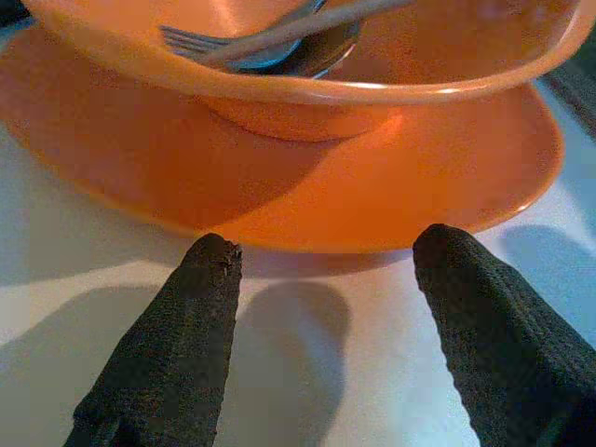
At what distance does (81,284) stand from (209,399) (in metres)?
0.075

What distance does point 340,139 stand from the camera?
16.2 cm

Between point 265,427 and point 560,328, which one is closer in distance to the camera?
point 560,328

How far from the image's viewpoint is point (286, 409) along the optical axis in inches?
4.17

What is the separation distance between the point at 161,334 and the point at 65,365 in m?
0.064

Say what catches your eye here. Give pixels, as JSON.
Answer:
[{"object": "fork", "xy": [271, 38]}]

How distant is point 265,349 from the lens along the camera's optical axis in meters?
0.115

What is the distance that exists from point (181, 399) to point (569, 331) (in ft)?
0.216

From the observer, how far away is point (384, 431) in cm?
10.3

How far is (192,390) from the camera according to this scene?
6.6cm

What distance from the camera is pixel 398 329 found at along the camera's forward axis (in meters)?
0.121

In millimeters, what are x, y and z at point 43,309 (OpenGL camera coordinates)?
(-80, -26, -117)

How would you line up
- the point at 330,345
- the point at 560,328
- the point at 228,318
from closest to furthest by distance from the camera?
the point at 560,328
the point at 228,318
the point at 330,345

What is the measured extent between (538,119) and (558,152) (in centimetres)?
2.1

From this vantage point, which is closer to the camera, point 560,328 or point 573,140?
point 560,328

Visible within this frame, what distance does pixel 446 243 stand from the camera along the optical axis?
0.090 m

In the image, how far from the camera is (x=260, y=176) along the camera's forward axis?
15.1cm

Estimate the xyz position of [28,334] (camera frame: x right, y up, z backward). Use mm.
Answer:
(-81, -33, -113)
